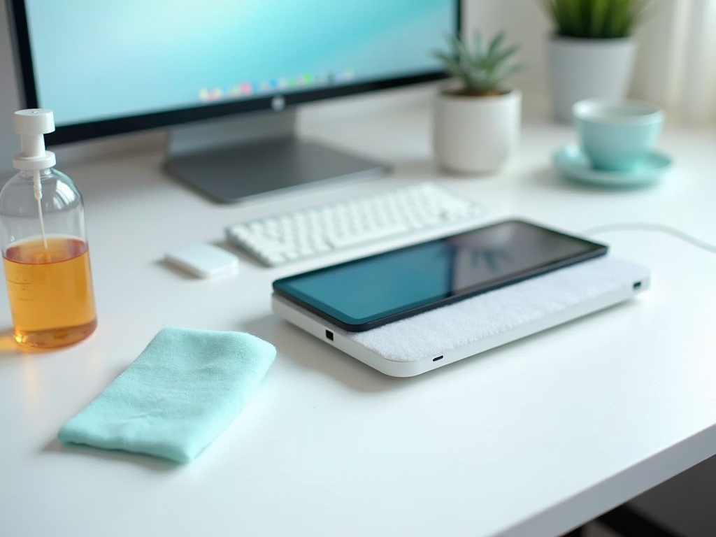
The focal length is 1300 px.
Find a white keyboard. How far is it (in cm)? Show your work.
Location: (352, 224)
Opposite edges: (230, 242), (477, 204)
Size in pixels = sqrt((477 - 230)^2 + (242 - 204)^2) = 250 px
Actual size: about 22.2 cm
Distance from the camera = focal length * actual size / size in pixels = 1300 * 22.2 / 250 = 115.4 cm
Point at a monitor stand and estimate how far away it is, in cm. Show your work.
Location: (256, 157)
Opposite edges: (168, 153), (387, 166)
Size in pixels = sqrt((387 - 168)^2 + (166 - 153)^2) = 219 px
Actual size: about 22.5 cm
Distance from the camera = focal length * actual size / size in pixels = 1300 * 22.5 / 219 = 133.6 cm
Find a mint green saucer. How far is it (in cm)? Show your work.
Location: (607, 178)
Opposite edges: (555, 166), (668, 168)
Size in pixels = sqrt((668 - 555)^2 + (168 - 166)^2) = 113 px
Actual size: about 11.3 cm
Distance from the camera = focal length * actual size / size in pixels = 1300 * 11.3 / 113 = 130.0 cm
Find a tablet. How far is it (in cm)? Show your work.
Location: (433, 273)
Opposite edges: (287, 299), (605, 245)
Size in pixels = sqrt((605 - 287)^2 + (299 - 245)^2) = 323 px
Actual size: about 25.3 cm
Distance from the camera = focal length * actual size / size in pixels = 1300 * 25.3 / 323 = 101.8 cm
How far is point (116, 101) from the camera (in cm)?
116.5
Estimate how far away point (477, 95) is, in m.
1.32
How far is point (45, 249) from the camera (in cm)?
95.6
